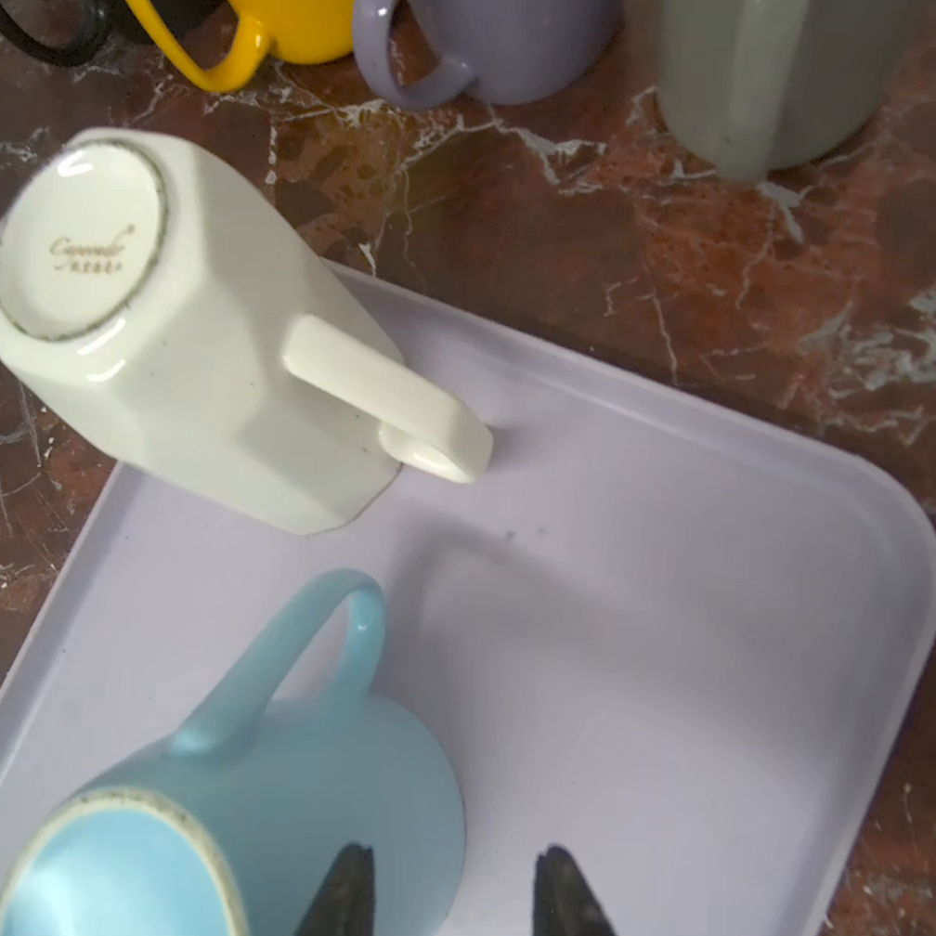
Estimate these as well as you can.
- How far should you strafe to line up with the blue mug @ 253,824 in cm? Roughly is fine. Tell me briefly.
- Approximately 4 centimetres left.
- If the hand keeps moving straight where it points, how far until the fingertips are level with the blue mug @ 253,824 in cm? Roughly is fine. Tell me briefly.
- Around 2 centimetres to go.
